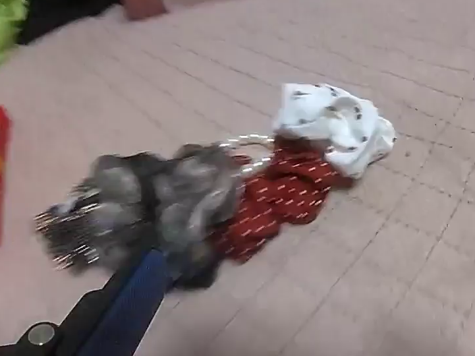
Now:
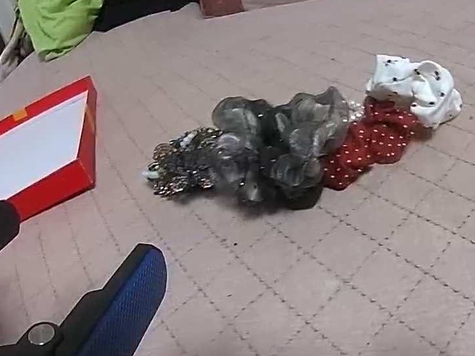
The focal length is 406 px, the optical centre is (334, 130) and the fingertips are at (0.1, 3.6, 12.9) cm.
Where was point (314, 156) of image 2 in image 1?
[196, 239]
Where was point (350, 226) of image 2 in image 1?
[254, 315]
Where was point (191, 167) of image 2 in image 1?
[73, 239]
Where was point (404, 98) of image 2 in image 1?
[317, 142]
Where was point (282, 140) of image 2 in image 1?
[161, 216]
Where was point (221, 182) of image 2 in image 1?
[107, 257]
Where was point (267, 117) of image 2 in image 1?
[146, 181]
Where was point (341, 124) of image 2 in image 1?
[232, 191]
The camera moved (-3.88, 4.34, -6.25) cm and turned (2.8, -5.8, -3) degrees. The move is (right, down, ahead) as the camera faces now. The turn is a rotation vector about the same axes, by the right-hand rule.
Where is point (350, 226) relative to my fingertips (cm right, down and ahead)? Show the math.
In image 1: (254, 315)
Lens distortion: too large to triangulate
Depth ≈ 24.9 cm
Right of the camera = (x − centre x) × depth ÷ focal length = (350 − 334) × 24.9 ÷ 406 = 1.0 cm
Down from the camera = (y − centre y) × depth ÷ focal length = (226 − 130) × 24.9 ÷ 406 = 5.9 cm
Offset = (right, down, depth) − fingertips = (1.0, 5.9, 24.9) − (0.1, 3.6, 12.9) = (0.9, 2.3, 12.0) cm
Would closing now pinch that exact spot? no
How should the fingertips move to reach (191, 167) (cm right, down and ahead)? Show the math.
In image 1: (73, 239)
Lens distortion: too large to triangulate
Depth ≈ 27.5 cm
Right of the camera ≈ -10.2 cm
Down from the camera ≈ 2.6 cm
Offset = (right, down, depth) − fingertips = (-10.2, 2.6, 27.5) − (0.1, 3.6, 12.9) = (-10.3, -1.0, 14.6) cm
Would closing now pinch that exact spot? no
